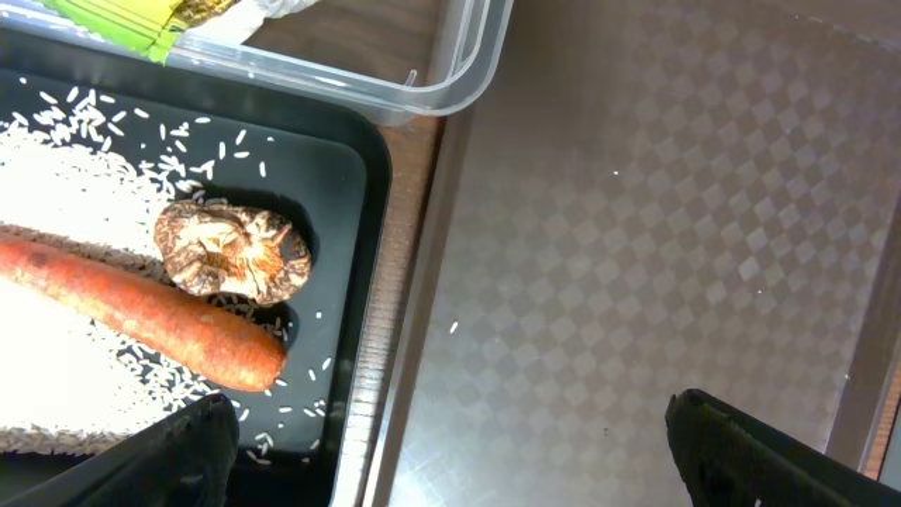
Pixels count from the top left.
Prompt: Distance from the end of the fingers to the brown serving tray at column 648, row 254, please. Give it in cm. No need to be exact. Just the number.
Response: 19

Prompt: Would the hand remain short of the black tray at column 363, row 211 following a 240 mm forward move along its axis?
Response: No.

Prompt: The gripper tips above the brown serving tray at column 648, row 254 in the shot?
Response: No.

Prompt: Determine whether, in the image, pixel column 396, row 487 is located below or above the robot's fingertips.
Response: Below.

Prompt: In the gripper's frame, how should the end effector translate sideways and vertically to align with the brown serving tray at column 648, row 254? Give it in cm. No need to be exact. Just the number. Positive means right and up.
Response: (11, -4)

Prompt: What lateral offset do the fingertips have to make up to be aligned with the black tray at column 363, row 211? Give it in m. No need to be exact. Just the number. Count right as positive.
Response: -0.04

